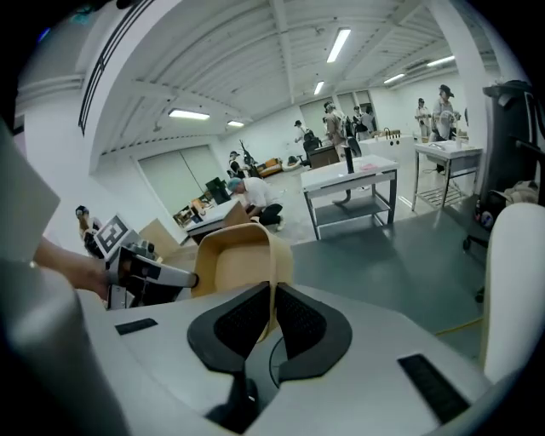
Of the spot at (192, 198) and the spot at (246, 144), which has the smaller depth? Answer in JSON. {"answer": "spot at (192, 198)"}
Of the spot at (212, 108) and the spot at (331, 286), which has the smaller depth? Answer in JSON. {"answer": "spot at (331, 286)"}
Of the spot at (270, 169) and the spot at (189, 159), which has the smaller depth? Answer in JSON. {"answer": "spot at (189, 159)"}
